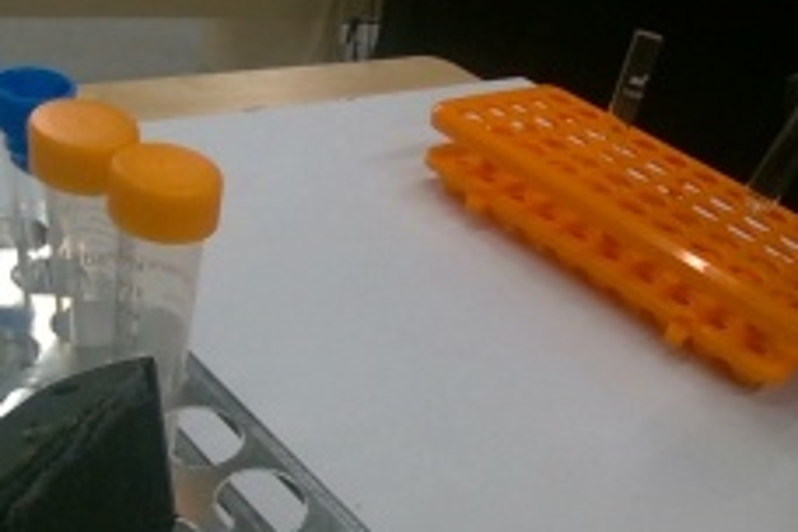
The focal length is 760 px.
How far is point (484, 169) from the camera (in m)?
0.446
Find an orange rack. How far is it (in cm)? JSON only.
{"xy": [705, 257], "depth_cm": 36.3}
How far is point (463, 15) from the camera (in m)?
1.445
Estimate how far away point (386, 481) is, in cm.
27.2
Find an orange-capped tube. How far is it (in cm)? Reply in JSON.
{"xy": [82, 131], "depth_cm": 15.0}
